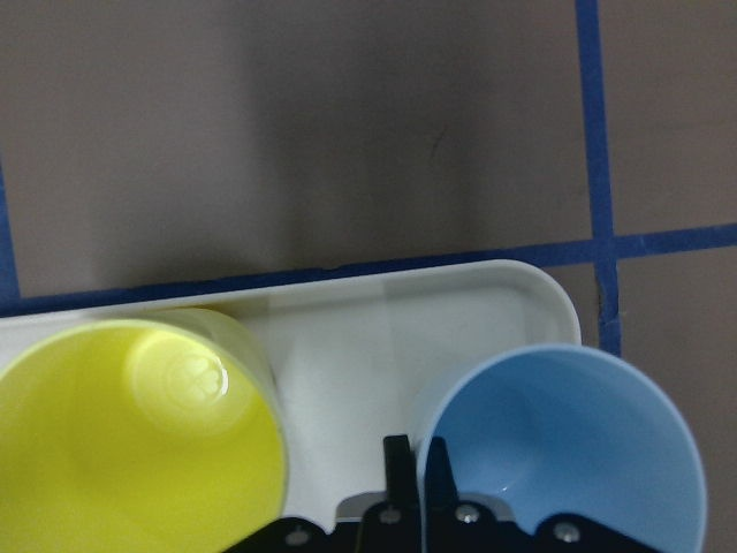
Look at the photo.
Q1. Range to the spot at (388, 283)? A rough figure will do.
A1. 22 centimetres.

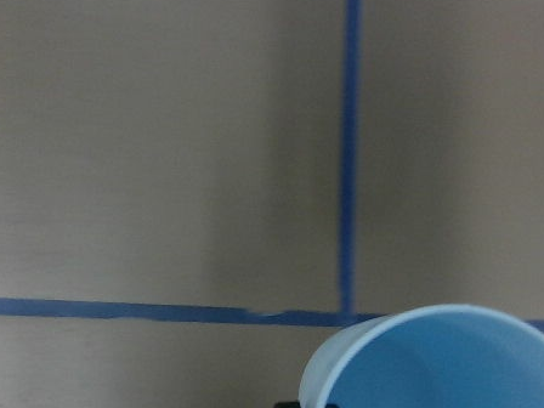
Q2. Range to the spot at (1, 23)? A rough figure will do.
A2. 32 centimetres.

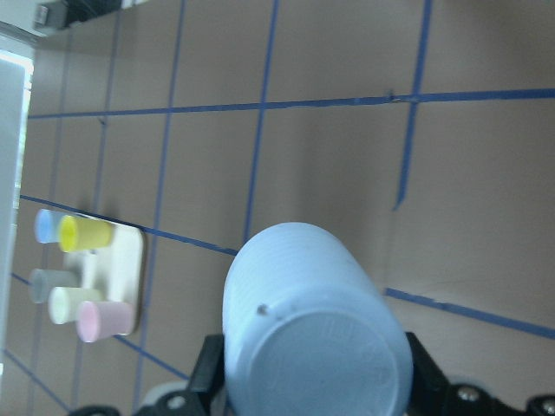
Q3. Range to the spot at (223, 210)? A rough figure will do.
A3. 68 centimetres.

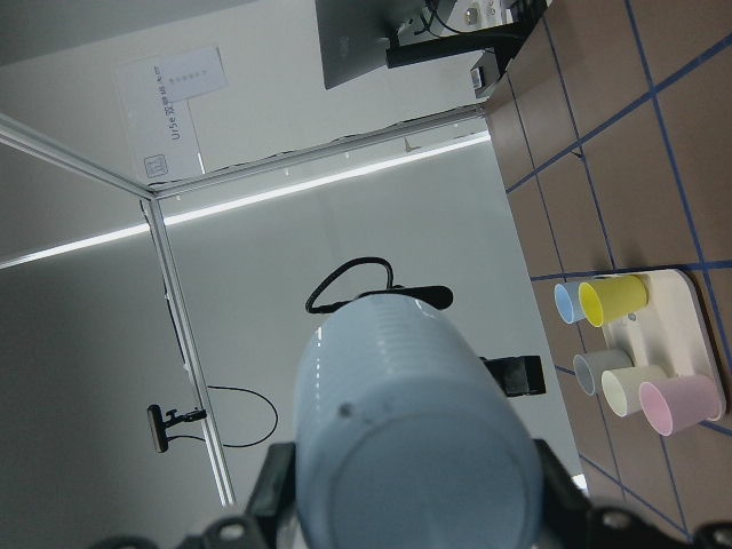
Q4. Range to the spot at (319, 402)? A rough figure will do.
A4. 13 centimetres.

